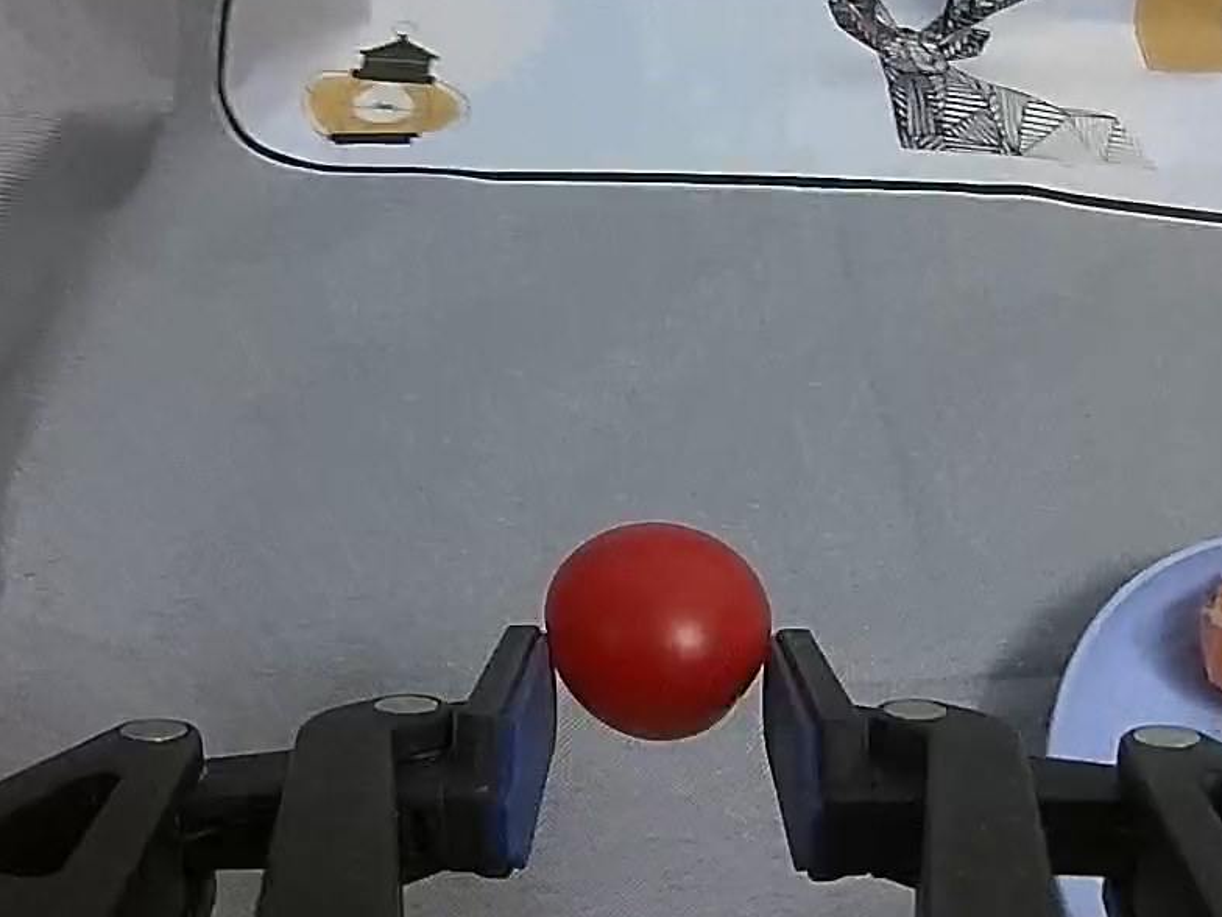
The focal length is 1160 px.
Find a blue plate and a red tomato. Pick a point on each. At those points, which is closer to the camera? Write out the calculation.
Blue plate: at (1133, 672), depth ≈ 29.0 cm
Red tomato: at (658, 616), depth ≈ 14.2 cm
Comparison: 14.2 < 29.0
Closer: red tomato
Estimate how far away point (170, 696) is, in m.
0.248
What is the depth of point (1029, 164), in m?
0.461
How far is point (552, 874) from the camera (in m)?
0.239
